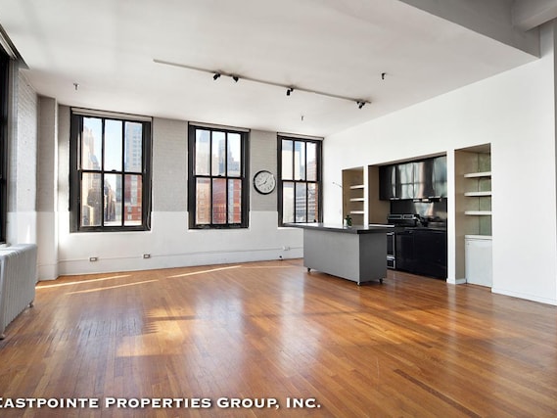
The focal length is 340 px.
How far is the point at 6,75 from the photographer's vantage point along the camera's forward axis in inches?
179

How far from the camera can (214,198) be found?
7.73m

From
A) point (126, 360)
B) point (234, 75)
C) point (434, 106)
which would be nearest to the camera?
point (126, 360)

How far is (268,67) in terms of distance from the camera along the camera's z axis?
15.2 ft

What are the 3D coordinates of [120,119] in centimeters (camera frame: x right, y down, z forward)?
(-314, -178, 690)

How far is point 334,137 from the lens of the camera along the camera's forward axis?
8513mm

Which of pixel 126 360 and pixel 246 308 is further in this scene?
pixel 246 308

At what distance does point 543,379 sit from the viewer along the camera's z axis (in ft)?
7.37

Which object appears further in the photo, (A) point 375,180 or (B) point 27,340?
(A) point 375,180

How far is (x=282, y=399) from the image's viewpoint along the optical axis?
2.07m

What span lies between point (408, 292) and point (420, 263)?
139 centimetres

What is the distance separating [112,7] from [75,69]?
1.87 m

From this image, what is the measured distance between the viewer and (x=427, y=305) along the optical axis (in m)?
4.09

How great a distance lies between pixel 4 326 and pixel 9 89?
312 centimetres

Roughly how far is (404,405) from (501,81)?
465 cm

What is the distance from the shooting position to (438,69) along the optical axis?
4.61 meters

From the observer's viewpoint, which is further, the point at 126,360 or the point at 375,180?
the point at 375,180

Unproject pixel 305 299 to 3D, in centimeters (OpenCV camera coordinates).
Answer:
(37, 119, 448)

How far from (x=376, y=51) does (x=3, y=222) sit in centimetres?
522

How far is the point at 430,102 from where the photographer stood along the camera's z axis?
580 cm

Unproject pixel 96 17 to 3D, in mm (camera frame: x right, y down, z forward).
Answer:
(-1836, -1940, 3500)

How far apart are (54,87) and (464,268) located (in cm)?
718

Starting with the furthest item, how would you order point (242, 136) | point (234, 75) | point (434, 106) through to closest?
1. point (242, 136)
2. point (434, 106)
3. point (234, 75)
